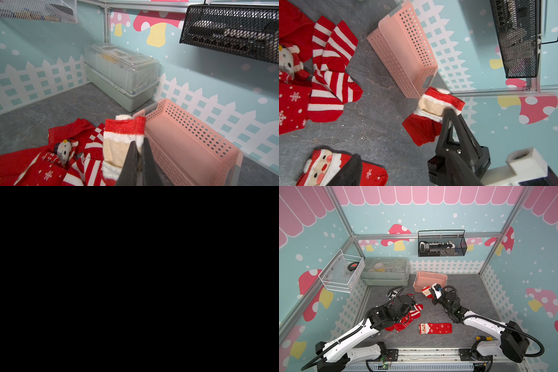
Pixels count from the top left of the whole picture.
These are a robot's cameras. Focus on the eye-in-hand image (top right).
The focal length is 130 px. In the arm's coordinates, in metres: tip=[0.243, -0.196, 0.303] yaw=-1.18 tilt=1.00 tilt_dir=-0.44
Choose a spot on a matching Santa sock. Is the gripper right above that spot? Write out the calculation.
Matching Santa sock: at (374, 178)
Going straight down, the gripper lands at: (304, 126)
Gap right in the image ≈ 0.193 m
Gap up in the image ≈ -0.167 m
Image right, in the arm's axes = (cos(yaw), sin(yaw)) = (cos(-1.18), sin(-1.18)) = (0.381, -0.925)
Image up, in the arm's axes = (-sin(yaw), cos(yaw)) = (0.925, 0.381)
Move = gap right × image right + gap up × image up = 0.193 × (0.381, -0.925) + (-0.167) × (0.925, 0.381) = (-0.081, -0.242) m
Target = tip + move = (0.243, -0.196) + (-0.081, -0.242) = (0.162, -0.438) m
Length of the move = √((-0.081)² + (-0.242)²) = 0.255 m
Lined up (within 0.02 m)? 0.255 ≥ 0.02, so no
